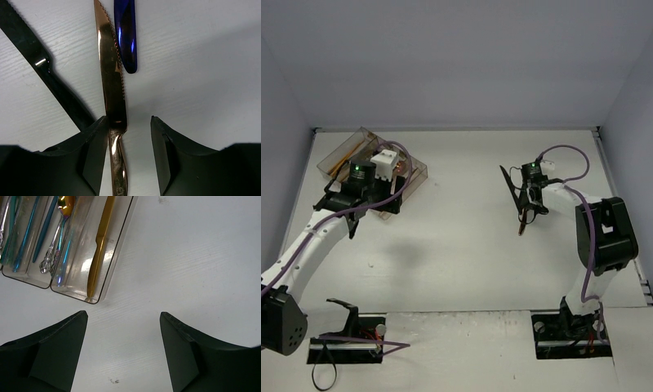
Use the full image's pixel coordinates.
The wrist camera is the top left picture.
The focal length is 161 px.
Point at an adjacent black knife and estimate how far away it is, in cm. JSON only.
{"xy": [49, 77], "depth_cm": 14.0}
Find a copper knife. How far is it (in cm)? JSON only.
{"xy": [110, 73], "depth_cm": 14.2}
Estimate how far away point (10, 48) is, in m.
0.137
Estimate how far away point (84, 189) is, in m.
0.077
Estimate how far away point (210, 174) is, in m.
0.045
